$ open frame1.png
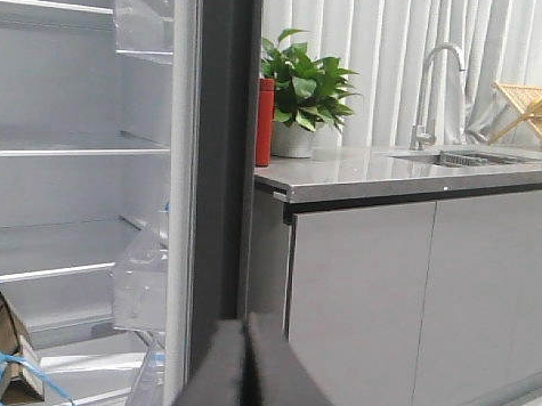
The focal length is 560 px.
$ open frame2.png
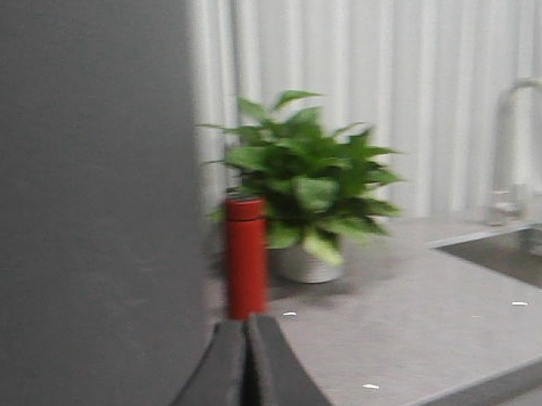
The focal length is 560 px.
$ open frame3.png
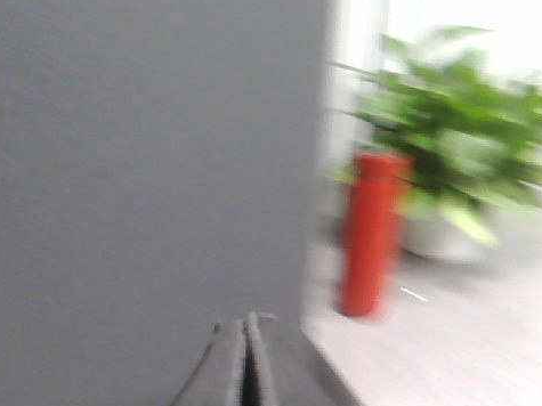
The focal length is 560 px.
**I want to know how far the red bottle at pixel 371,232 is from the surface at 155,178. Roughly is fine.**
0.4 m

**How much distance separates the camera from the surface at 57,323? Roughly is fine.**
0.4 m

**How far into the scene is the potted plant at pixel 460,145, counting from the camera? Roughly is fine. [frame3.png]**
0.8 m

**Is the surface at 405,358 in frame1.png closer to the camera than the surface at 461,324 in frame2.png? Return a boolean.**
False

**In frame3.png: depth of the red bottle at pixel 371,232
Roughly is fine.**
0.7 m

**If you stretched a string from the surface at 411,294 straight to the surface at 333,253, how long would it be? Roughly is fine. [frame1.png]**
0.3 m

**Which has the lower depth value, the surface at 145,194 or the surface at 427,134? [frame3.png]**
The surface at 145,194

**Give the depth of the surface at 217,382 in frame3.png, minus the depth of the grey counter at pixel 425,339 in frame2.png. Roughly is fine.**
-0.8 m

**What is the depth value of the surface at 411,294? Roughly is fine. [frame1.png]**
1.5 m

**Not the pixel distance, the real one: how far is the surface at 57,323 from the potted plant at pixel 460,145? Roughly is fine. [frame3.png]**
0.6 m

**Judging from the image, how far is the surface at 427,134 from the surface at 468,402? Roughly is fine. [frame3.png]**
0.4 m

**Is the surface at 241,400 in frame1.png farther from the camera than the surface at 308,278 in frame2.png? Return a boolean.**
False

